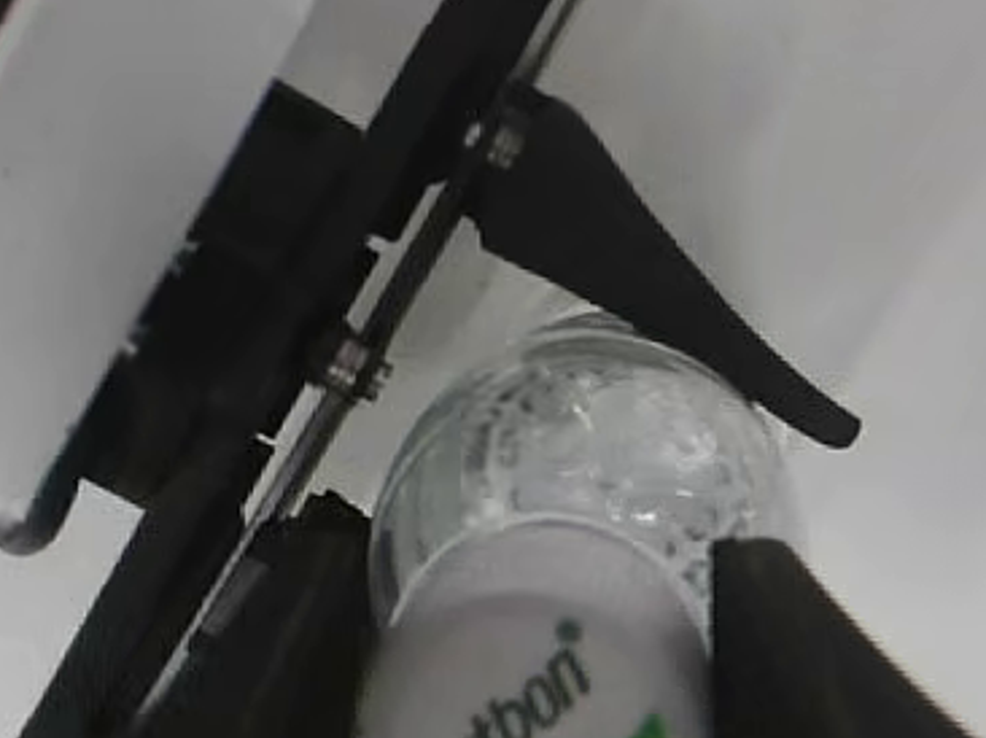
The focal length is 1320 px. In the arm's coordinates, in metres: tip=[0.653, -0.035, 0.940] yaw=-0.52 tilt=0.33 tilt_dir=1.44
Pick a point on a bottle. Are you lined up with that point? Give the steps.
Bottle: pixel (497, 647)
Going straight down, the gripper lands at: (540, 639)
Error right in the image ≈ -0.001 m
Error up in the image ≈ 0.008 m
Image right, in the arm's axes = (cos(yaw), sin(yaw)) = (cos(-0.52), sin(-0.52)) = (0.868, -0.497)
Image up, in the arm's axes = (-sin(yaw), cos(yaw)) = (0.497, 0.868)
Move = error right × image right + error up × image up = -0.001 × (0.868, -0.497) + 0.008 × (0.497, 0.868) = (0.003, 0.007) m
New position = tip + move = (0.653, -0.035) + (0.003, 0.007) = (0.656, -0.028) m
Distance to move = √(0.003² + 0.007²) = 0.008 m
Lined up (within 0.02 m)? 0.008 < 0.02, so yes
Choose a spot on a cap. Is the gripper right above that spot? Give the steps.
Cap: pixel (532, 733)
Going straight down, the gripper lands at: (540, 639)
Error right in the image ≈ 0.002 m
Error up in the image ≈ 0.001 m
Image right, in the arm's axes = (cos(yaw), sin(yaw)) = (cos(-0.52), sin(-0.52)) = (0.868, -0.497)
Image up, in the arm's axes = (-sin(yaw), cos(yaw)) = (0.497, 0.868)
Move = error right × image right + error up × image up = 0.002 × (0.868, -0.497) + 0.001 × (0.497, 0.868) = (0.002, 0.000) m
New position = tip + move = (0.653, -0.035) + (0.002, 0.000) = (0.655, -0.035) m
Distance to move = √(0.002² + 0.000²) = 0.002 m
Lined up (within 0.02 m)? 0.002 < 0.02, so yes
